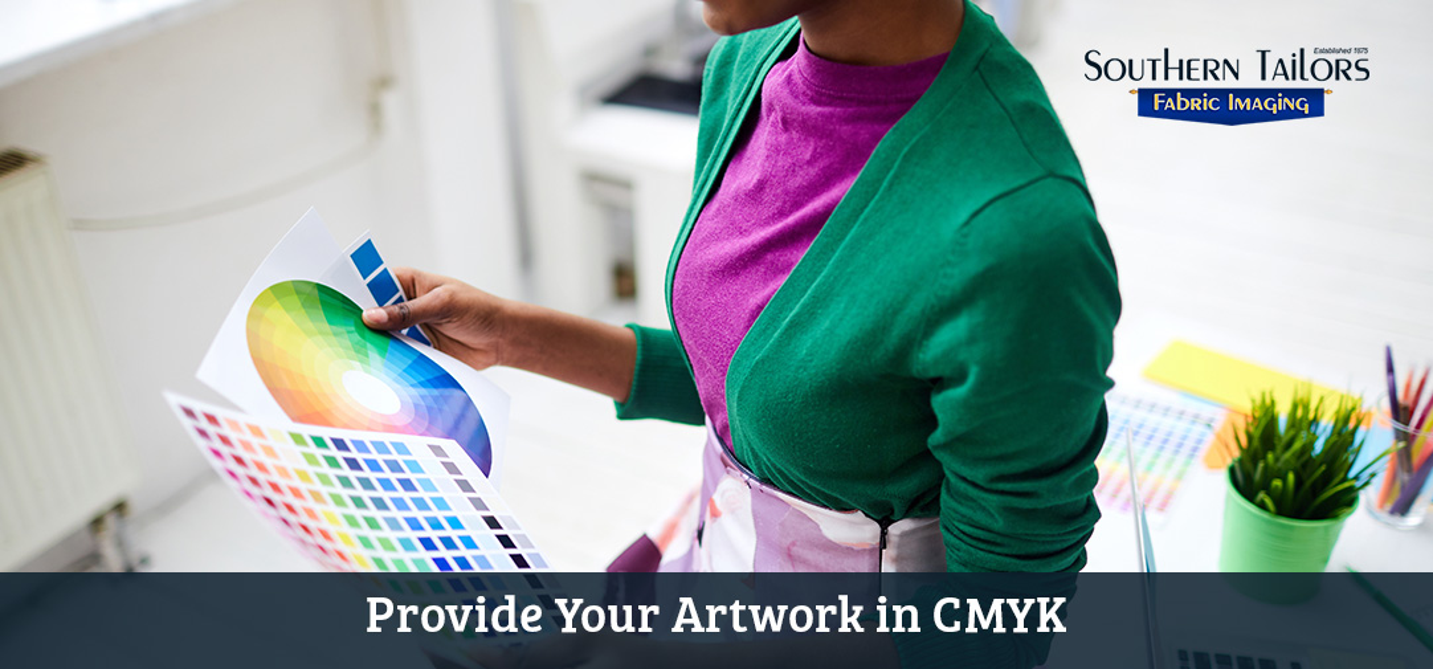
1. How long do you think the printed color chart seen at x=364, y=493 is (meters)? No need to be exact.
0.3
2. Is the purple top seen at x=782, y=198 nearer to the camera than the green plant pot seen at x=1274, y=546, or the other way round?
purple top
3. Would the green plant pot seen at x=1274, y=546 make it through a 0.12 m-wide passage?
Yes
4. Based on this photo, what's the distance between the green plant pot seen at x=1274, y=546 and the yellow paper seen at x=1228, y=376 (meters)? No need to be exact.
0.4
